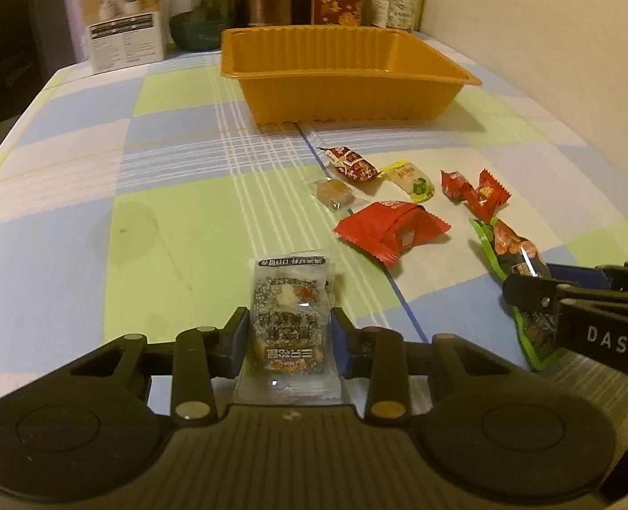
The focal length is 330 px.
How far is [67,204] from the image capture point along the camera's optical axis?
22.1 centimetres

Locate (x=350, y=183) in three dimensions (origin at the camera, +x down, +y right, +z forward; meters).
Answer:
(-0.056, 0.029, 0.258)

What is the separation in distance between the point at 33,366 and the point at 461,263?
0.923 feet

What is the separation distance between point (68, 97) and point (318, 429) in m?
0.54

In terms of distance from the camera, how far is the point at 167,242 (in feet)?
0.68

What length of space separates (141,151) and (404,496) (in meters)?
0.32

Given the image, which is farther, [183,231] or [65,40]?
[65,40]

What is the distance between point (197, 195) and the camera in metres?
0.24

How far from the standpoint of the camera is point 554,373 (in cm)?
16.0

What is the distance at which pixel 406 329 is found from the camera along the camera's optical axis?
0.598 feet

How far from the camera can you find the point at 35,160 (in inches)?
10.09

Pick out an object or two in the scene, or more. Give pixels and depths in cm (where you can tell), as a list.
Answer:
- orange tray [345, 90]: 28.5 cm
- big red packet [389, 230]: 19.6 cm
- yellow candy [412, 179]: 24.8 cm
- clear candy [333, 190]
- clear nut-bar packet [289, 304]
- checked tablecloth [175, 166]: 26.0 cm

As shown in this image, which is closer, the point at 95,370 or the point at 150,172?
the point at 95,370

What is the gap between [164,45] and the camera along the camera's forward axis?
1.406 ft

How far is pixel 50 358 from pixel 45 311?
36 millimetres

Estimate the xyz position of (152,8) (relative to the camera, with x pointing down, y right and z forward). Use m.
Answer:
(-0.383, -0.247, 0.369)

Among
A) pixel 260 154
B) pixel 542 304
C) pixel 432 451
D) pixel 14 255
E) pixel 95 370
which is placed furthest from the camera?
pixel 260 154

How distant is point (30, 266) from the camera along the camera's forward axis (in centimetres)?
17.7
